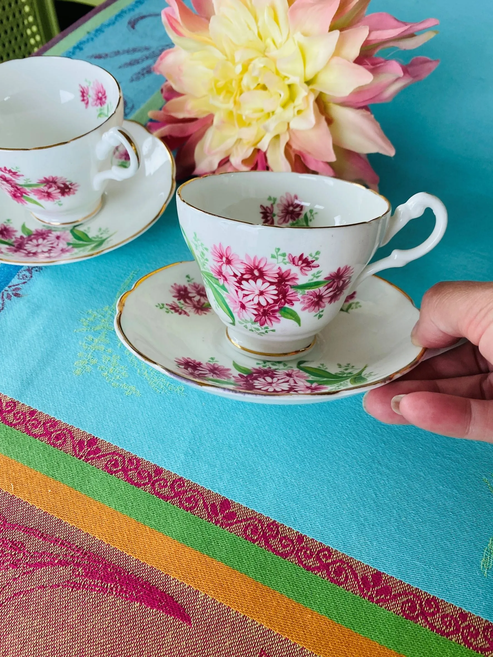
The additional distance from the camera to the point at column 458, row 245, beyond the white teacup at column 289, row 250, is 11.4 centimetres.
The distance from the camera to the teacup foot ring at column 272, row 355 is 36.2 centimetres.
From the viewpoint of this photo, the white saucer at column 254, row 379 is 34.3 centimetres away.
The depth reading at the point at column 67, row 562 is 31.0 centimetres.
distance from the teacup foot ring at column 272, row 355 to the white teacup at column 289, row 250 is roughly 6.1 centimetres
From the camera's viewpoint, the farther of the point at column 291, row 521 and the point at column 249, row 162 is the point at column 249, row 162.
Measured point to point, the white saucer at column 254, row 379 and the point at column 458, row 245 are 15.8 centimetres apart.
